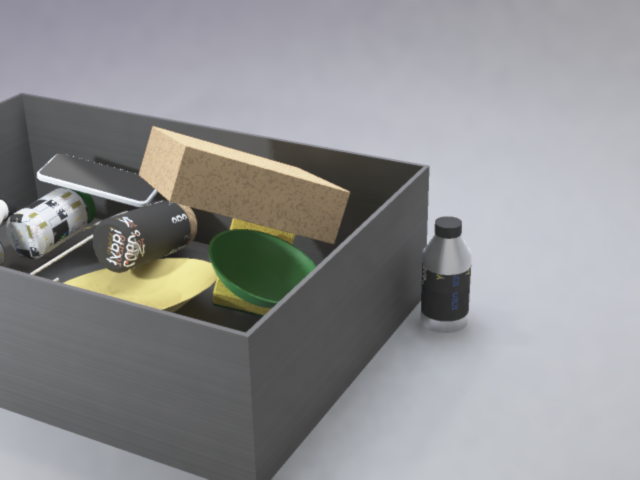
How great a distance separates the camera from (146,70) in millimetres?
2059

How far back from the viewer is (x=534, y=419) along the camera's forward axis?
103.7 cm

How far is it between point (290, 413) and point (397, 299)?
249 mm

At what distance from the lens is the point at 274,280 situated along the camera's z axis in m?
1.151

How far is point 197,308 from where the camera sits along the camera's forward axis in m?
1.234

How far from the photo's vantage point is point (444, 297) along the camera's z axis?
3.810ft

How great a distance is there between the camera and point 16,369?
1.030 m

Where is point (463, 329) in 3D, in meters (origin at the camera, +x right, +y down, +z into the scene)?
(0.163, 0.102, 1.188)

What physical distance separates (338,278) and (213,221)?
15.21 inches

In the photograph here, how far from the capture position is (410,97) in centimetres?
189.2

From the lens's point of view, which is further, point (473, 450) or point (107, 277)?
point (107, 277)

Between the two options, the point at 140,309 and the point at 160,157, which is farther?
the point at 160,157

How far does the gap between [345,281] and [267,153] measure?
0.980 ft

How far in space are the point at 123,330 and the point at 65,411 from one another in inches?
5.68

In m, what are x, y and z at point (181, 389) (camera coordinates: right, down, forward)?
(-0.123, 0.133, 0.930)

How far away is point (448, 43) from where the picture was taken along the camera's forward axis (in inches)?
86.14

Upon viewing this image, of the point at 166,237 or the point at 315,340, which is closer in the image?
the point at 315,340

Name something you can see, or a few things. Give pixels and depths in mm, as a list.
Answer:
- box (242, 186): 1034 mm
- bottle (446, 278): 1150 mm
